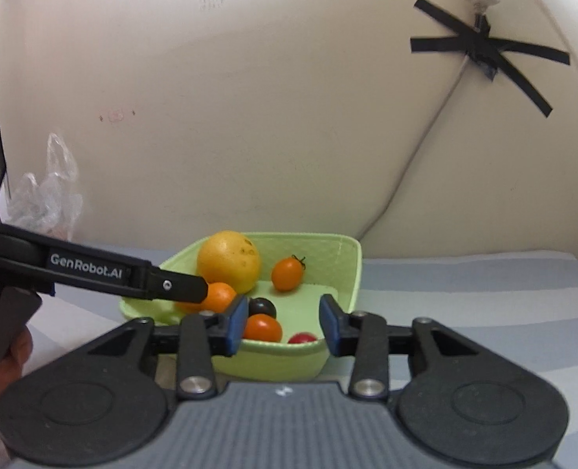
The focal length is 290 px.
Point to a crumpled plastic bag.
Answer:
(45,199)

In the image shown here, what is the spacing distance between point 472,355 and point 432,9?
34.2cm

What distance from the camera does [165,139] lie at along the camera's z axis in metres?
0.368

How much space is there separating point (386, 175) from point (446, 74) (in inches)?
5.55

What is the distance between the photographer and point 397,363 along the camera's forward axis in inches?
6.91

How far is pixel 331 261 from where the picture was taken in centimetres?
29.1

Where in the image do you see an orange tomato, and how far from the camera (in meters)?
(262, 328), 0.186 meters

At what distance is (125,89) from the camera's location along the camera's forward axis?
34.8 centimetres

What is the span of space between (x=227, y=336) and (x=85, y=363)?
1.88 inches

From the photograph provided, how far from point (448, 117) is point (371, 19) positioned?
14.0 cm

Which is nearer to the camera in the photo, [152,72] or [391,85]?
[391,85]

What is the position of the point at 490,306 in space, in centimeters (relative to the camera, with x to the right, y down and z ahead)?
(19.2, 6.8, 22.3)

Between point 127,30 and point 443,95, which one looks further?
point 127,30

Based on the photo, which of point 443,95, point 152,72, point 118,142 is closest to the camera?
point 443,95

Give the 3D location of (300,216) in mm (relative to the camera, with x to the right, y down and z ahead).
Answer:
(14, -22, 367)

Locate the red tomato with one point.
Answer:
(302,338)

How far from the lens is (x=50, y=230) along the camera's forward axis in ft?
1.306

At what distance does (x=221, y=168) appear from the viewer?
14.44 inches

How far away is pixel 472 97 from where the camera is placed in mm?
255

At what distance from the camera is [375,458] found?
33mm
